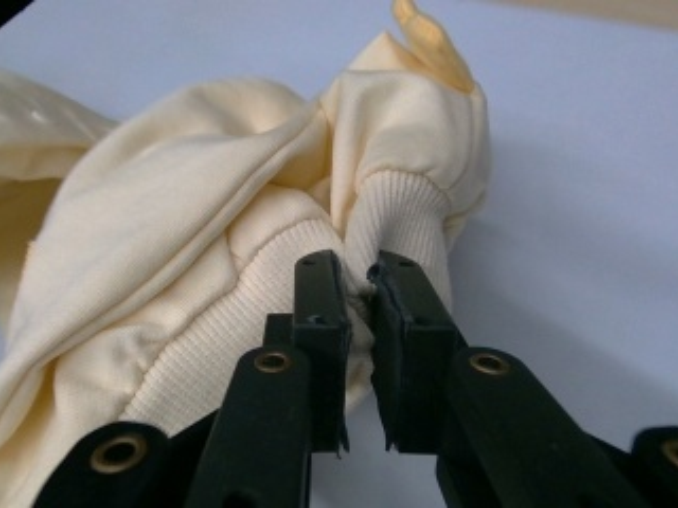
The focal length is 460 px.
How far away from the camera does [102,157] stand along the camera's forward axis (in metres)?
0.141

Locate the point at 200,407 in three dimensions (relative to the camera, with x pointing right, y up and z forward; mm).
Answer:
(-30, -33, 97)

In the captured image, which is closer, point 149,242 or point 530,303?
point 149,242

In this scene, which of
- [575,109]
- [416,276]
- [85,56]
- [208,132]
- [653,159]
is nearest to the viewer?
[416,276]

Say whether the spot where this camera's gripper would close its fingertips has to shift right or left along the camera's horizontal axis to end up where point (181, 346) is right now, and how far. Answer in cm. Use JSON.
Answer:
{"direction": "left", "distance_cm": 3.5}

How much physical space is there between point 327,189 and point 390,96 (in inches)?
1.25

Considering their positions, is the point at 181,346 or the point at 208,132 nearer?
the point at 181,346

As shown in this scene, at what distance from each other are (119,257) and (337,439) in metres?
0.062

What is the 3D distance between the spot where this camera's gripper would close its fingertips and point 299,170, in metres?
0.038

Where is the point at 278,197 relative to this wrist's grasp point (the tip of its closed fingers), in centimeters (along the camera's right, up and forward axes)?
(-1.7, 2.1, 0.7)

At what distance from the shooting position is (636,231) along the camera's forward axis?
0.175m

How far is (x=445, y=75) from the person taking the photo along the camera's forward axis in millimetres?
138

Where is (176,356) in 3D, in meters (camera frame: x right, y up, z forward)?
(-0.035, -0.022, 0.097)

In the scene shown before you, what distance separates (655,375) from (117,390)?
155 millimetres

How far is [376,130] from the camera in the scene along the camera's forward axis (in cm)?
12.8

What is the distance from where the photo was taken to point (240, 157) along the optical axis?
0.388 ft

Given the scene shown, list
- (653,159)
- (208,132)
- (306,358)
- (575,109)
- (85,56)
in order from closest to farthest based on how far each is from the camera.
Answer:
1. (306,358)
2. (208,132)
3. (653,159)
4. (575,109)
5. (85,56)

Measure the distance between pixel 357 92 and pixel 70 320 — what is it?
0.092 metres

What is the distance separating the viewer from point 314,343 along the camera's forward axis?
7.4 centimetres

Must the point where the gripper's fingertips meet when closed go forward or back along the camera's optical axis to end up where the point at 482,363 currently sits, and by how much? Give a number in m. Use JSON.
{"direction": "back", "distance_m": 0.042}

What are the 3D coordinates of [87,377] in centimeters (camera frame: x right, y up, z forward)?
(-5.5, -2.7, 9.7)

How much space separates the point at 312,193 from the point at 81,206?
66mm

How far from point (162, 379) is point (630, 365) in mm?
142

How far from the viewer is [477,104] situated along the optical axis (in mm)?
136

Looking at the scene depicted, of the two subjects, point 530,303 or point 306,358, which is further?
point 530,303

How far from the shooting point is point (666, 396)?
146 mm

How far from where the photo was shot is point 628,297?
0.536ft
